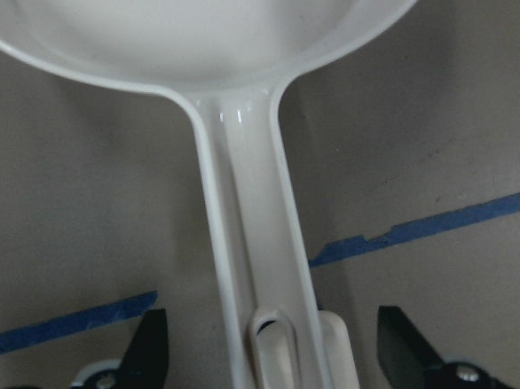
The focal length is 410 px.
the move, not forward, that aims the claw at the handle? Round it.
0 centimetres to the left, 3 centimetres up
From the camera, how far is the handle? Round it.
about 14 centimetres
